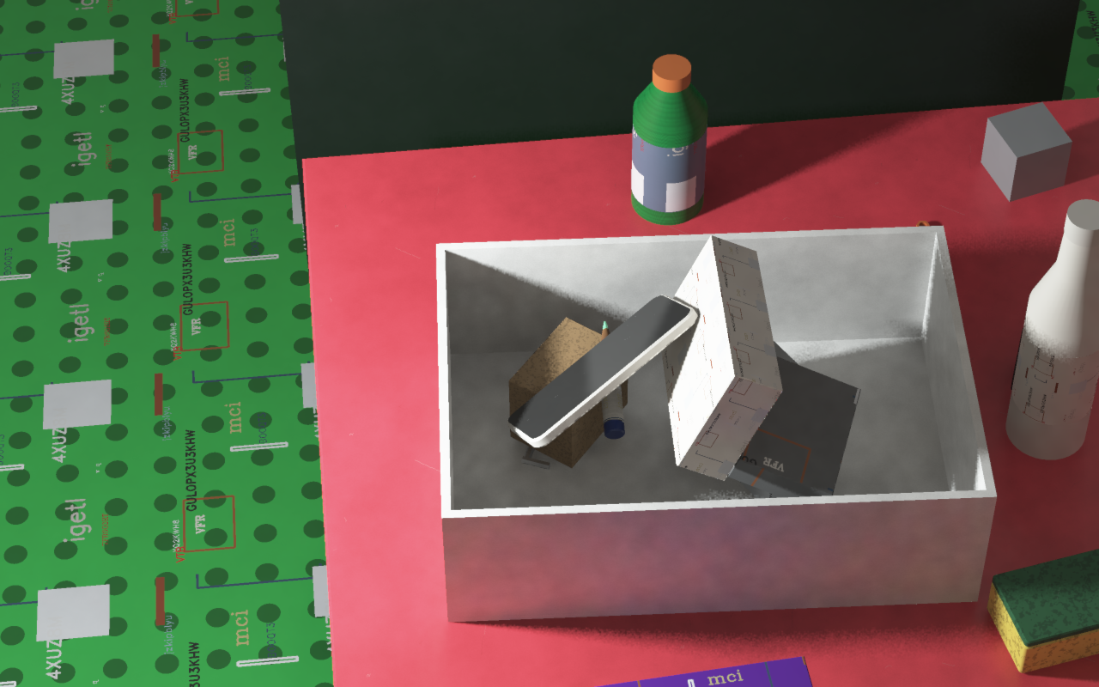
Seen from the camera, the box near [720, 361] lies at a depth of 1.8 meters.
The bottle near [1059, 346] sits 1.9 meters from the camera.
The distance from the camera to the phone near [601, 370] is 1.9 meters.
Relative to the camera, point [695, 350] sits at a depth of 1.9 meters.
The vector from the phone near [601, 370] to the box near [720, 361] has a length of 0.1 meters.
